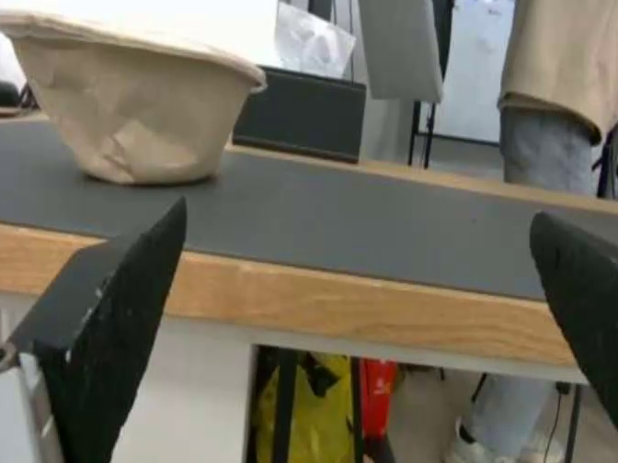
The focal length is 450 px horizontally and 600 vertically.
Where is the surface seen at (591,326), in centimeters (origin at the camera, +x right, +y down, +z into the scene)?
(6.6, 1.7, 10.2)

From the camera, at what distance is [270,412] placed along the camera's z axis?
120.7 centimetres

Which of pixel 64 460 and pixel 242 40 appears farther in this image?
pixel 242 40

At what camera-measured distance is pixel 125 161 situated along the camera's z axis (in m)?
0.29

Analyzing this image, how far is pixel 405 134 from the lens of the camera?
2.86m

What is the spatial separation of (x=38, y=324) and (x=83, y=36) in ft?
0.62

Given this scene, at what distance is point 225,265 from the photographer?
20.9 cm

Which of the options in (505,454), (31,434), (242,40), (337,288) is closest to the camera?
(31,434)

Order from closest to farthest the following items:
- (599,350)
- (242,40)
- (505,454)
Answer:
(599,350), (242,40), (505,454)

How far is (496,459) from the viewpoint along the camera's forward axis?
1.37 meters

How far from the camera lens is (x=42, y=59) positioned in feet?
0.81

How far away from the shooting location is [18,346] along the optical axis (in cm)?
7.9

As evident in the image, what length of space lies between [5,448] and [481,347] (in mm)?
201

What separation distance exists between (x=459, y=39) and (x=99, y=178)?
9.080 ft

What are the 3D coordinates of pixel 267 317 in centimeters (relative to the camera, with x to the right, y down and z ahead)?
(-1.9, 3.0, 21.3)

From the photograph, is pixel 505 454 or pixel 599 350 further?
pixel 505 454

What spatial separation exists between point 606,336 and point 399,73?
2.06m

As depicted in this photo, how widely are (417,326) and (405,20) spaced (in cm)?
183.5

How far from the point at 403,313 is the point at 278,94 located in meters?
0.51

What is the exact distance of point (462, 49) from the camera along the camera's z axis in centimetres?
272.0

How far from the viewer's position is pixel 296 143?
695 mm

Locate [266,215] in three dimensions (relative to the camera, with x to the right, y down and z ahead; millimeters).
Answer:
(-27, -8, 295)

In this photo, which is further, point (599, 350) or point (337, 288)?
point (337, 288)
